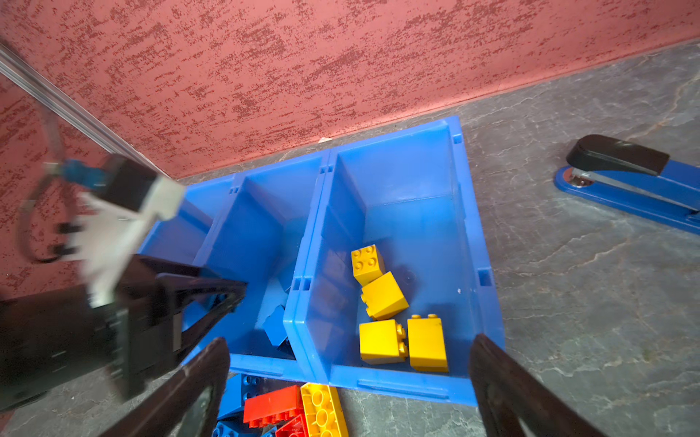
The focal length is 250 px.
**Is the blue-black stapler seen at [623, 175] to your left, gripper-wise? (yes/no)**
no

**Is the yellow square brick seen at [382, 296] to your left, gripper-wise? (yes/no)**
no

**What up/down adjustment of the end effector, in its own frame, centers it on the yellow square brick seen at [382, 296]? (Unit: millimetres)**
Move the gripper 106 mm down.

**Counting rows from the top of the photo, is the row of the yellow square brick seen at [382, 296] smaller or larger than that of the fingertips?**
The row number is smaller for the yellow square brick seen at [382, 296].

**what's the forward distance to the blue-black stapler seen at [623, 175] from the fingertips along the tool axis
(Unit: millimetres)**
166 mm or so.

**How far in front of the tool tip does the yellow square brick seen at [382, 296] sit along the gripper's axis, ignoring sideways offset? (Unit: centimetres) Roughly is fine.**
14 cm ahead.

